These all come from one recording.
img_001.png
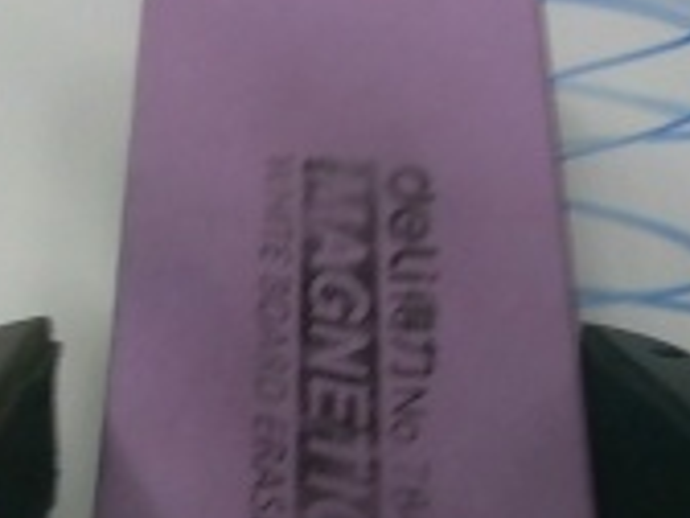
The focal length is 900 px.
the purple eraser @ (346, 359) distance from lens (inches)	3
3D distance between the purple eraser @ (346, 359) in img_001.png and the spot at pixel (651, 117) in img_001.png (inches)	3
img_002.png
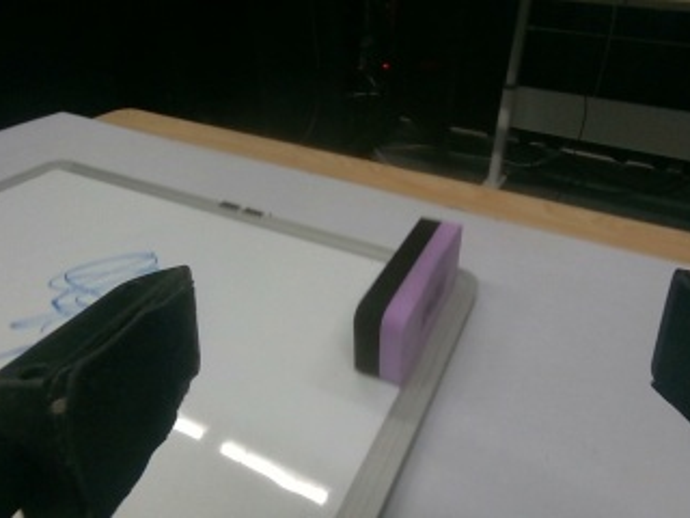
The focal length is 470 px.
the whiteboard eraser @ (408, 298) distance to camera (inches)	10
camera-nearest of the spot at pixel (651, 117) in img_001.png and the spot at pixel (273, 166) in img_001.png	spot at pixel (273, 166) in img_001.png
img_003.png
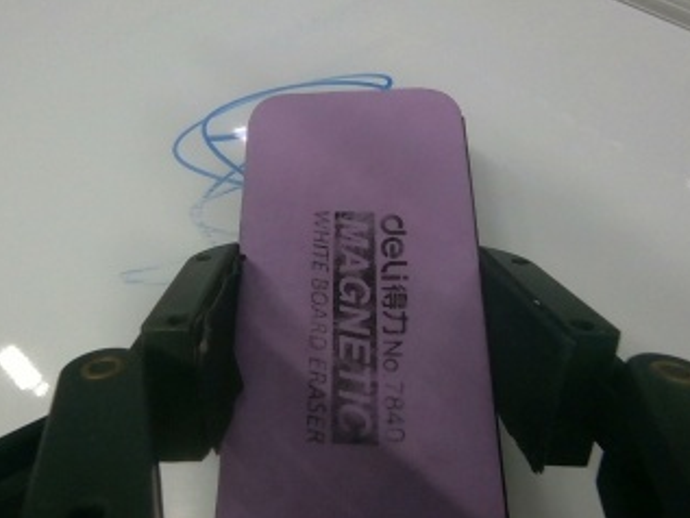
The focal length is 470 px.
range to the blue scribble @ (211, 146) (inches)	6
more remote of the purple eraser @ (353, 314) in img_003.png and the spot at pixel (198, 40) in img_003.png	spot at pixel (198, 40) in img_003.png
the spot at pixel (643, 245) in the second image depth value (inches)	17
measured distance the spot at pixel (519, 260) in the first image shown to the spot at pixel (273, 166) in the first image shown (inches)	1
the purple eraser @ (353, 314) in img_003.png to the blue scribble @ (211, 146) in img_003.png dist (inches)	3
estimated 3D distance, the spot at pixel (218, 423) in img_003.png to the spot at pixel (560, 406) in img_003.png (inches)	2
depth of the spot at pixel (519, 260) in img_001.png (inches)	4
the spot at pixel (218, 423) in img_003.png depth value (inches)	3
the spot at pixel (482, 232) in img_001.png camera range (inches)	4
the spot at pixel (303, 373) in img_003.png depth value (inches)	3
